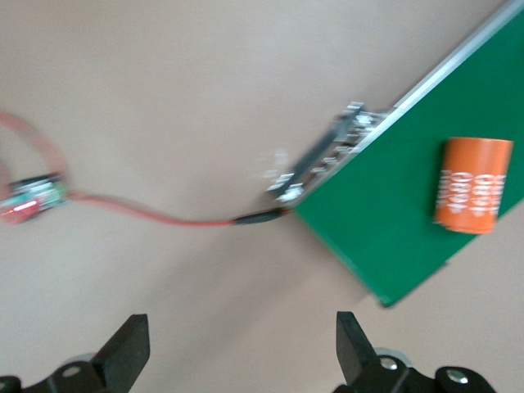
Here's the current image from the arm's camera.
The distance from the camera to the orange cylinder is 27.3 cm.
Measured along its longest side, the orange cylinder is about 8.4 cm.
